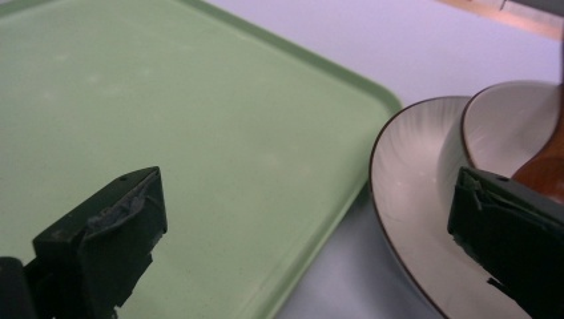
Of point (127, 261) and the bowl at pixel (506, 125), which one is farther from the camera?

the bowl at pixel (506, 125)

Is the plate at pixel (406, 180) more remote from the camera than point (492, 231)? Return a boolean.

true

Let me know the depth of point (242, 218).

around 17.2 cm

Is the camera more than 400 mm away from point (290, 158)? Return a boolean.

false

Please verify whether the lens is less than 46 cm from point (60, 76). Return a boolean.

true

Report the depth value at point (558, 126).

around 14.9 cm

